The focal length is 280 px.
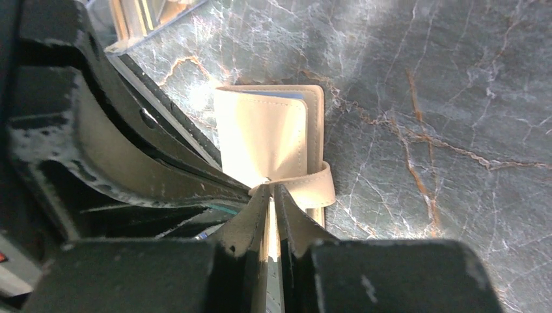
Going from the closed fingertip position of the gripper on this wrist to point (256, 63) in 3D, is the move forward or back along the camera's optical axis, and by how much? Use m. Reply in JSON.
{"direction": "forward", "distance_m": 0.021}

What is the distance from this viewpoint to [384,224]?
0.477 ft

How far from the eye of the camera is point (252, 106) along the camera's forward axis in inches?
6.32

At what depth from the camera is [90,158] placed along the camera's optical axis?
0.181 feet

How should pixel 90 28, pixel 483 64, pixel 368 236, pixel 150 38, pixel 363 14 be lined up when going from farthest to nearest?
pixel 150 38 → pixel 368 236 → pixel 363 14 → pixel 483 64 → pixel 90 28

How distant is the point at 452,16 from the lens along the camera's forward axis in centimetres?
10.4

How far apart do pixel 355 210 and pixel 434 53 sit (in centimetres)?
8.5

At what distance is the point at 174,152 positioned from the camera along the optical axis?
4.31 inches

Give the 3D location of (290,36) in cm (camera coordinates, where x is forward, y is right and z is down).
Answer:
(15.0, 0.9, -6.5)

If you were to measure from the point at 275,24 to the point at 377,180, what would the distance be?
101 millimetres

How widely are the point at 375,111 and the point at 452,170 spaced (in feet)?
0.135

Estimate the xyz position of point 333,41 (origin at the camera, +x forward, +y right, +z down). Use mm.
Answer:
(136, 29, -56)

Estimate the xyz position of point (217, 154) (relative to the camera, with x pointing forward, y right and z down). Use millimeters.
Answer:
(224, -46, -3)

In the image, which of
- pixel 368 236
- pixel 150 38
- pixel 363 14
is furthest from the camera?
pixel 150 38

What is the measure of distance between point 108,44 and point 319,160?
0.227 metres

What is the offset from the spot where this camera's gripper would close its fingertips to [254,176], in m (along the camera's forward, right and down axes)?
(0.023, -0.011, -0.006)

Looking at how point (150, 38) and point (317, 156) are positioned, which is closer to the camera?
point (317, 156)

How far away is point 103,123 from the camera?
0.216 ft

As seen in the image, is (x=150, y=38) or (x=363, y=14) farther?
(x=150, y=38)

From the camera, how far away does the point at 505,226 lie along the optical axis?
0.111 m

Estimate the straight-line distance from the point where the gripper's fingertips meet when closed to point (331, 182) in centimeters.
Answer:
3.4

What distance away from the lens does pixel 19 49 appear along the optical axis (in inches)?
2.30

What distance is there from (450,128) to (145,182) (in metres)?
0.116

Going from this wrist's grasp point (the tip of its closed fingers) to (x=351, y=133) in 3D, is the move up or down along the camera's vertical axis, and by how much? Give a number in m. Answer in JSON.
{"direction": "up", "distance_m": 0.029}

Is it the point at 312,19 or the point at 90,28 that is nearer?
the point at 90,28

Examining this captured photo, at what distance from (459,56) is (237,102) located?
11.2 centimetres

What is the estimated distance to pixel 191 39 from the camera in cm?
20.5
